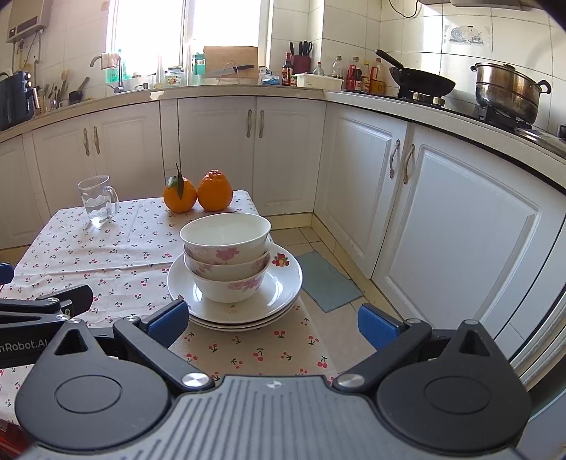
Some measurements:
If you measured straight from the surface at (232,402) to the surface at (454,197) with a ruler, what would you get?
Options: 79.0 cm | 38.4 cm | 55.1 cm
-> 79.0 cm
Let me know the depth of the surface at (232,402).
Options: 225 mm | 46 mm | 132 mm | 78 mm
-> 46 mm
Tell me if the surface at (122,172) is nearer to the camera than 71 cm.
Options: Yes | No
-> No
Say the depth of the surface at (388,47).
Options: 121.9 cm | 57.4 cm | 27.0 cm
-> 121.9 cm
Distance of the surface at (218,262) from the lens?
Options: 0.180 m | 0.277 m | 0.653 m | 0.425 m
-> 0.277 m
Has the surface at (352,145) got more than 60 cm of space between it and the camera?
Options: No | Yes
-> Yes
